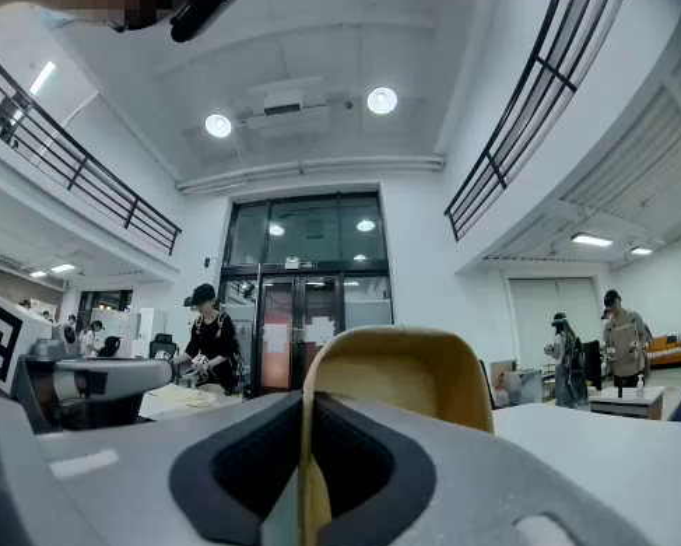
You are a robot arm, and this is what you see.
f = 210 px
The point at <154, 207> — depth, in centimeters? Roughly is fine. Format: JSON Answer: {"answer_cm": 341}
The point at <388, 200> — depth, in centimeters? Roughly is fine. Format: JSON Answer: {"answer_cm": 430}
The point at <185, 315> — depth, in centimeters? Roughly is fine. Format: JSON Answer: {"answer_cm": 357}
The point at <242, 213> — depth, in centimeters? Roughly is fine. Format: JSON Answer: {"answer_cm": 474}
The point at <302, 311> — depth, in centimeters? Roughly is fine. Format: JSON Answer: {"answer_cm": 387}
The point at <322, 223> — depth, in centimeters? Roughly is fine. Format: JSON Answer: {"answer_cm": 457}
